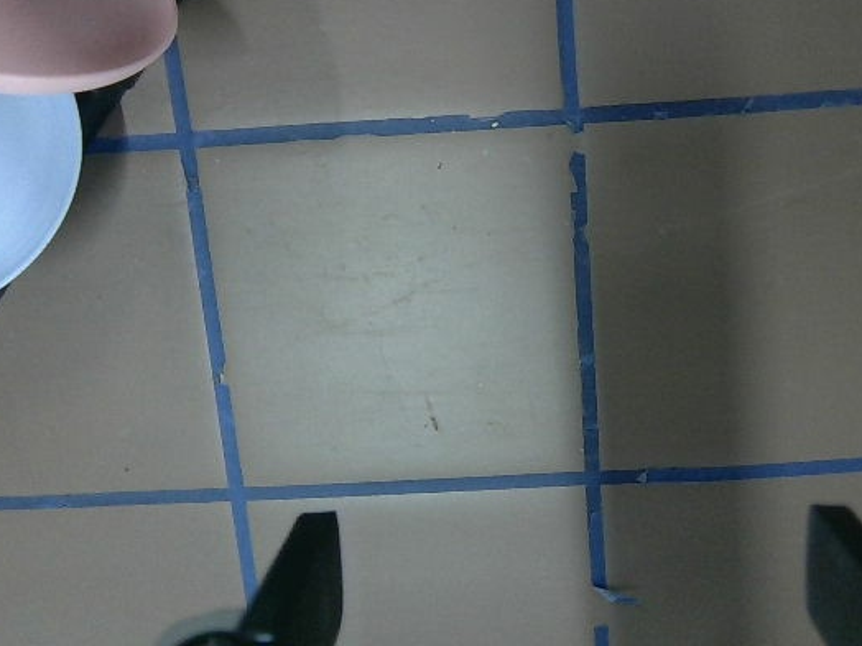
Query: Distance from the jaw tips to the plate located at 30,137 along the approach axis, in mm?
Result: The plate located at 30,137: 300 mm.
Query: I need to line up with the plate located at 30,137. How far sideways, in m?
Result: Looks like 0.297 m left.
